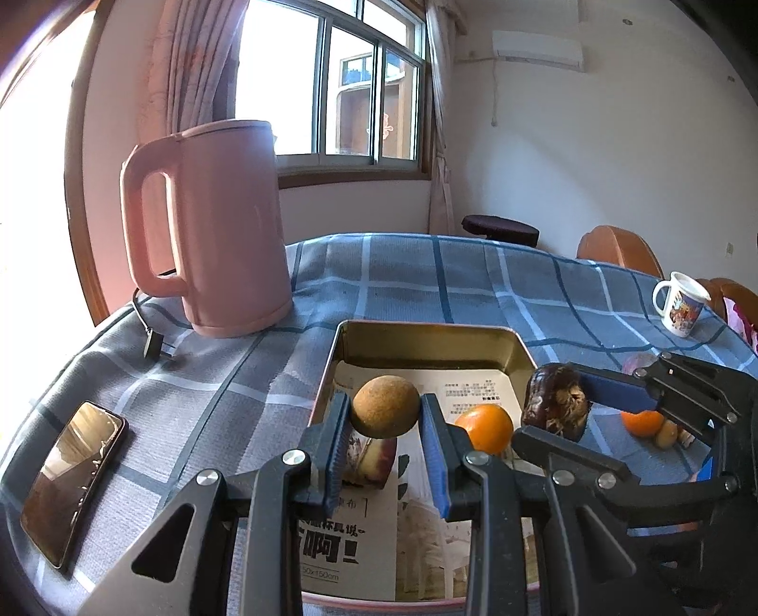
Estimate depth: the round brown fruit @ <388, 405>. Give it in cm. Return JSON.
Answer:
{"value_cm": 10.7}
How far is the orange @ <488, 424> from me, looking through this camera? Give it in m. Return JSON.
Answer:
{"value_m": 0.164}
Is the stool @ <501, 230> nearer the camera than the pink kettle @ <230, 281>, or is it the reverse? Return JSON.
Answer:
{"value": "pink kettle"}
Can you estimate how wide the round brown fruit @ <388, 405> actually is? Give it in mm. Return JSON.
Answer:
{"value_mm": 26}
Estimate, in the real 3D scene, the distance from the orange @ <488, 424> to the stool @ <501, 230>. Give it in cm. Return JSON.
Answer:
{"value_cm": 207.8}
